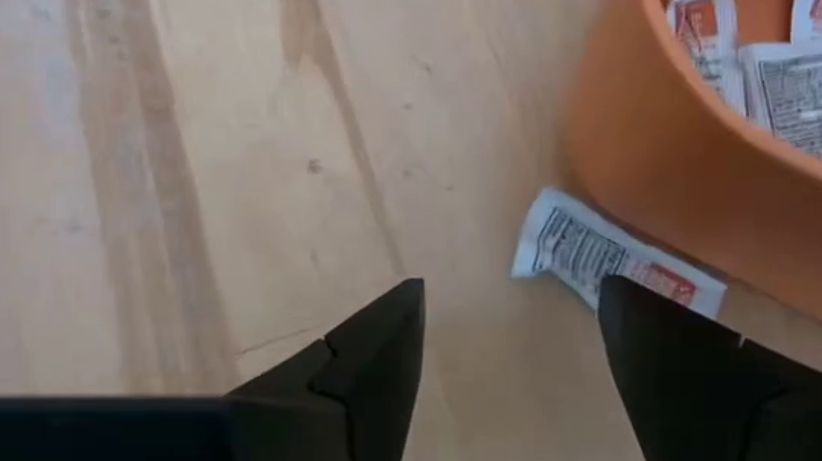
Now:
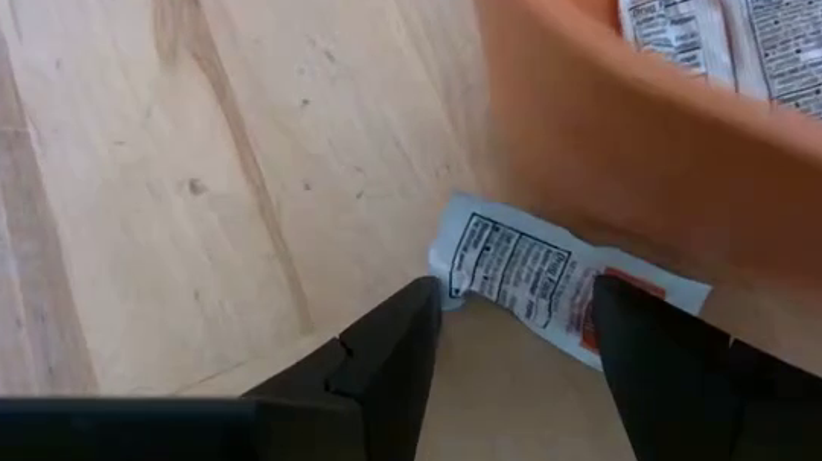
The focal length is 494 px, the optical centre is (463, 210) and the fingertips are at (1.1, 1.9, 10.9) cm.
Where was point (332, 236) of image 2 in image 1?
[426, 216]
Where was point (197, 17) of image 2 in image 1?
[318, 30]
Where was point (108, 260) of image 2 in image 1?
[239, 222]
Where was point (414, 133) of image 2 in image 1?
[494, 138]
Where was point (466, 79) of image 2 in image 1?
[538, 100]
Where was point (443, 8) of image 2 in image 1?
[518, 36]
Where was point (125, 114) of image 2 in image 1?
[255, 102]
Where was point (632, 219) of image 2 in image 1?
[666, 224]
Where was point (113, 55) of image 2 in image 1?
[247, 52]
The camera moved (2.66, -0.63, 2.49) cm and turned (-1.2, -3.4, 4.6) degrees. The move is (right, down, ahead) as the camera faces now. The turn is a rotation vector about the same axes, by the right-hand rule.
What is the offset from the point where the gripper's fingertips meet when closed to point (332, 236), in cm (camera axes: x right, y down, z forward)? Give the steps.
Same point in image 1: (426, 216)
Lens distortion: small
Without the rotation = (426, 216) rotated by (1.2, 3.4, -4.6) degrees = (456, 207)
Parallax in x = 456 - 332 = 124 px
Pixels from centre = 456 - 463 = -7 px
Depth = (focal length * move right - pixels from centre * move ahead) / parallax = (494 * 2.66 - (-7) * 2.49) / 124 = (1314.04 - (-17.43)) / 124 = 1331.47 / 124 = 10.7 cm
Right of the camera = (x - centre x) * depth / focal length = (332 - 463) * 10.7 / 494 = -2.8 cm
Down from the camera = (y - centre y) * depth / focal length = (236 - 210) * 10.7 / 494 = 0.6 cm
From the fingertips = (right, down, depth) - fingertips = (-2.8, 0.6, 10.7) - (1.1, 1.9, 10.9) = (-3.9, -1.3, -0.2) cm
Between the fingers? maybe
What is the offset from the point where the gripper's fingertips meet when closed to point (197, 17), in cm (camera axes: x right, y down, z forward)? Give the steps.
Same point in image 1: (318, 30)
Lens distortion: small
Without the rotation = (318, 30) rotated by (1.2, 3.4, -4.6) degrees = (334, 32)
Parallax in x = 334 - 197 = 137 px
Pixels from centre = 334 - 463 = -129 px
Depth = (focal length * move right - pixels from centre * move ahead) / parallax = (494 * 2.66 - (-129) * 2.49) / 137 = (1314.04 - (-321.21)) / 137 = 1635.25 / 137 = 11.9 cm
Right of the camera = (x - centre x) * depth / focal length = (197 - 463) * 11.9 / 494 = -6.4 cm
Down from the camera = (y - centre y) * depth / focal length = (17 - 210) * 11.9 / 494 = -4.6 cm
From the fingertips = (right, down, depth) - fingertips = (-6.4, -4.6, 11.9) - (1.1, 1.9, 10.9) = (-7.5, -6.5, 1.0) cm
Between the fingers? no
